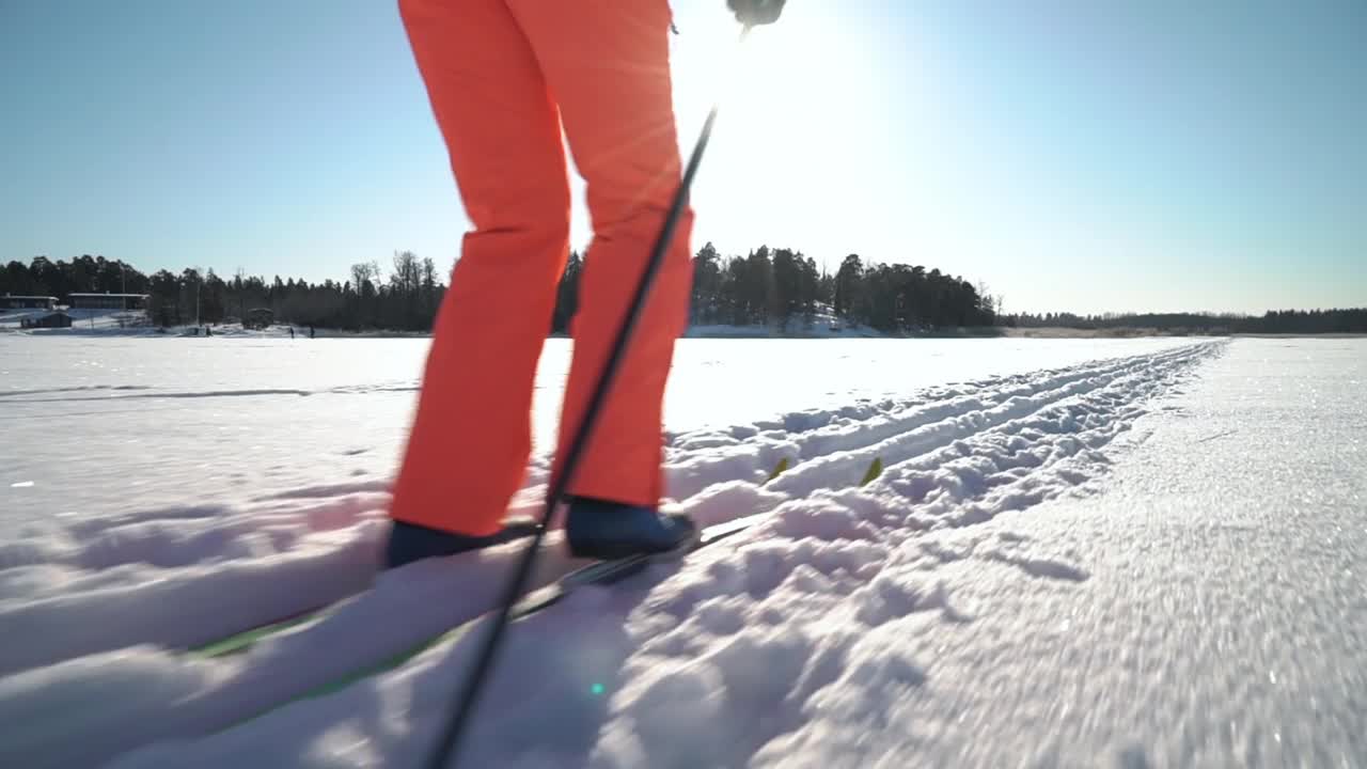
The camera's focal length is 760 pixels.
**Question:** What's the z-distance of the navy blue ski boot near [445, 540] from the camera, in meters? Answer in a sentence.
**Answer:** That's 1.41 meters.

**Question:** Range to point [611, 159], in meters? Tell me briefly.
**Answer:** 1.41 meters from the camera.

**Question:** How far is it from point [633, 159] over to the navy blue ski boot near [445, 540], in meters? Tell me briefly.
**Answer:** Looks like 0.79 meters.

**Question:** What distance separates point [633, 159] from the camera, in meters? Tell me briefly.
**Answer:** Around 1.41 meters.

